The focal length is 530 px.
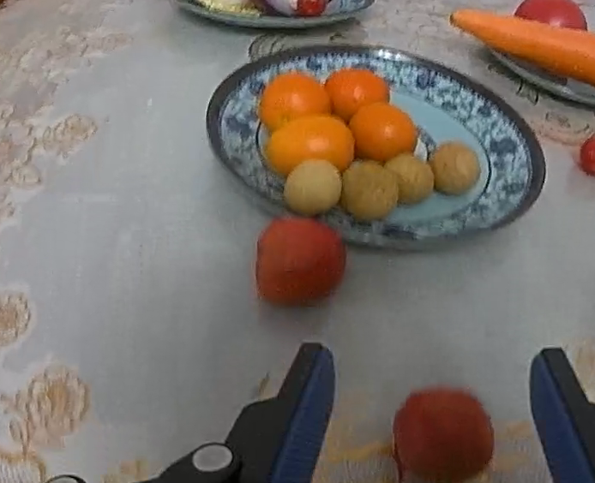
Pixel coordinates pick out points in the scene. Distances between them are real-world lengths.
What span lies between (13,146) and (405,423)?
24.4 cm

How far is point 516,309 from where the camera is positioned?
0.205 m

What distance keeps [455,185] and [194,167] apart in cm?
12.6

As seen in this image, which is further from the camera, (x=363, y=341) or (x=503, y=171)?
(x=503, y=171)

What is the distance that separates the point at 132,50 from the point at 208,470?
0.326 m

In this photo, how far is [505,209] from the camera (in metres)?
0.228

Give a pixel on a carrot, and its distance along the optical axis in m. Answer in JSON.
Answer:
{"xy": [571, 55], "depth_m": 0.320}

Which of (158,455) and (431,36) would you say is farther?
(431,36)

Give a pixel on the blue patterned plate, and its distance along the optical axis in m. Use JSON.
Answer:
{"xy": [494, 145], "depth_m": 0.274}

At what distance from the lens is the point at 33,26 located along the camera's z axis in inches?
14.39

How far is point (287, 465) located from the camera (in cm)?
8.4

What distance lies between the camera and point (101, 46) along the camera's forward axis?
0.341m

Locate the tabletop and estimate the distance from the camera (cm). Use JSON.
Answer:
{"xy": [22, 239], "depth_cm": 21.4}

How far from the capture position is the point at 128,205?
23.3cm

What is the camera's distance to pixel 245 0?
14.90 inches

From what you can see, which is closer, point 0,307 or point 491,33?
point 0,307

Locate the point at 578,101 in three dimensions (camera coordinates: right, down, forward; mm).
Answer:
(210, -108, 347)

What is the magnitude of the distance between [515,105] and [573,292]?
6.68 inches

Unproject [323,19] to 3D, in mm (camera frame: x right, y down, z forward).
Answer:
(13, -159, 354)

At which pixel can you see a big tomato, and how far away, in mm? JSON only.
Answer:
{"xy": [551, 9], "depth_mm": 357}

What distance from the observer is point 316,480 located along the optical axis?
0.153 m
